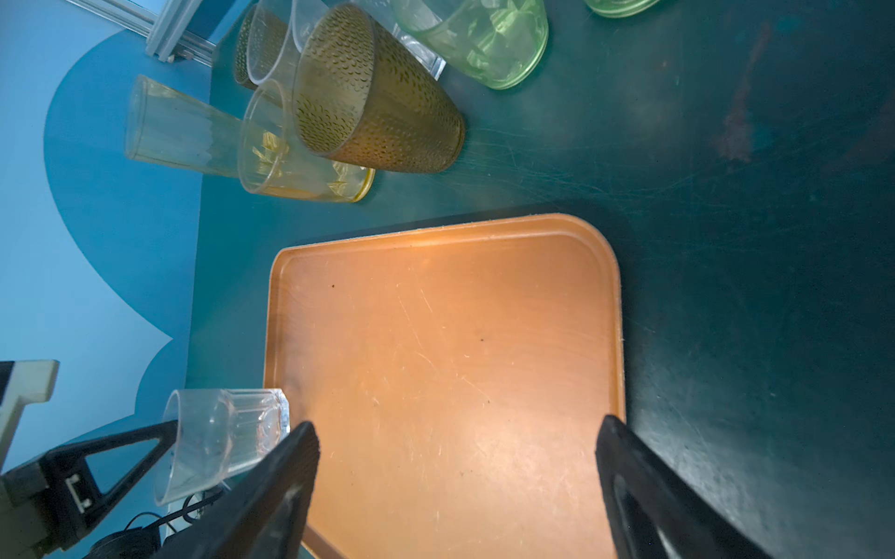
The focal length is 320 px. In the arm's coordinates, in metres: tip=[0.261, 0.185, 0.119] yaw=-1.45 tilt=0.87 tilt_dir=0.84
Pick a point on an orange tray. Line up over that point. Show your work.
Orange tray: pixel (445, 336)
Spot straight below the gripper: (561, 374)
Offset right in the picture: about -0.082 m
Offset up in the picture: about 0.015 m
Picture right, in the arm's axes = (cos(yaw), sin(yaw)) = (cos(-1.45), sin(-1.45)) = (0.121, -0.993)
Picture up, in the arm's axes = (-sin(yaw), cos(yaw)) = (0.993, 0.121)
Move = offset right * picture right + offset up * picture up = -0.082 * (0.121, -0.993) + 0.015 * (0.993, 0.121) = (0.005, 0.083) m
New position = tip + move = (0.261, 0.185) + (0.005, 0.083) = (0.266, 0.268) m
Distance to move = sqrt(0.005^2 + 0.083^2) = 0.083 m
Lined up before moving (within 0.02 m)? 0.083 >= 0.02, so no
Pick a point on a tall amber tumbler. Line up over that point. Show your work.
Tall amber tumbler: pixel (377, 117)
Spot straight below the gripper: (561, 374)
Offset right in the picture: about -0.059 m
Offset up in the picture: about 0.126 m
Picture right, in the arm's axes = (cos(yaw), sin(yaw)) = (cos(-1.45), sin(-1.45)) = (0.121, -0.993)
Picture up, in the arm's axes = (-sin(yaw), cos(yaw)) = (0.993, 0.121)
Move = offset right * picture right + offset up * picture up = -0.059 * (0.121, -0.993) + 0.126 * (0.993, 0.121) = (0.118, 0.074) m
New position = tip + move = (0.261, 0.185) + (0.118, 0.074) = (0.379, 0.259) m
Distance to move = sqrt(0.118^2 + 0.074^2) = 0.139 m
Lined up before moving (within 0.02 m)? 0.139 >= 0.02, so no
